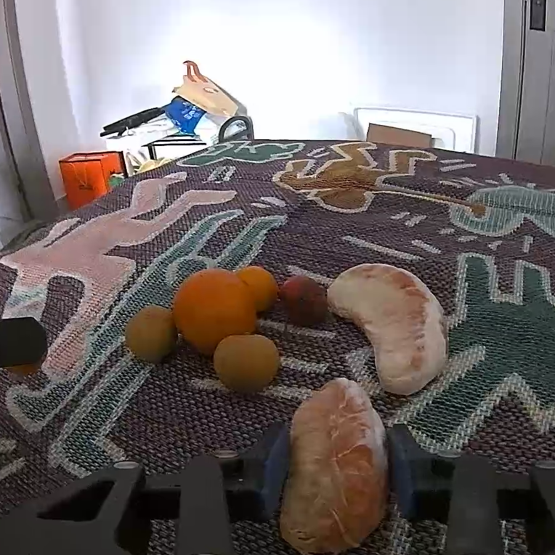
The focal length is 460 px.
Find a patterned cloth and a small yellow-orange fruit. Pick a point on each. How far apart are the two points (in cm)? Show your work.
Patterned cloth: pixel (535, 260), depth: about 27.4 cm
Small yellow-orange fruit: pixel (247, 360), depth: about 18.7 cm
Offset across the image: about 17.2 cm
Depth offset = 27.4 - 18.7 = 8.7 cm
Distance = sqrt(offset across the image^2 + depth offset^2) = sqrt(17.2^2 + 8.7^2) = 19.3 cm
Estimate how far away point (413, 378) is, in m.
0.19
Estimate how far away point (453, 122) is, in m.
1.51
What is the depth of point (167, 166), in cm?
45.9
